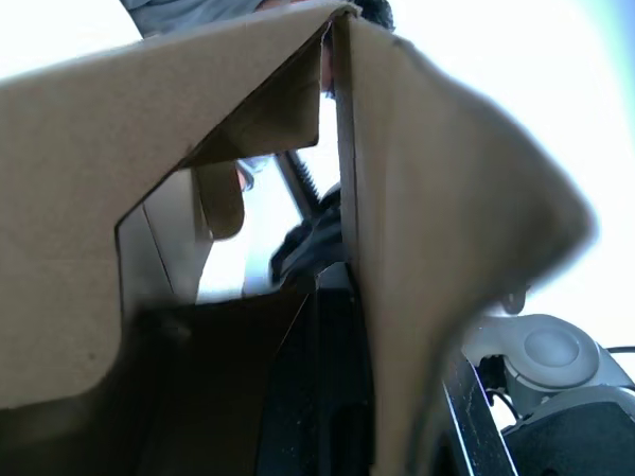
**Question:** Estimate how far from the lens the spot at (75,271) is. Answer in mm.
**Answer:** Approx. 53 mm.

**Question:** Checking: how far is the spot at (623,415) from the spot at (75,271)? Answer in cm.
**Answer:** Approx. 30.3 cm.

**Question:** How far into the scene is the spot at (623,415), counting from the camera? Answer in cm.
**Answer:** Approx. 24.4 cm.

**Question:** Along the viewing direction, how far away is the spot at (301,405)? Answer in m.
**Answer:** Approx. 0.061 m.

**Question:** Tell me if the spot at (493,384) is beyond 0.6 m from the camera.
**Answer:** Nope.

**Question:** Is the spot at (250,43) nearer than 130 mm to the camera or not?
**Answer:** Yep.

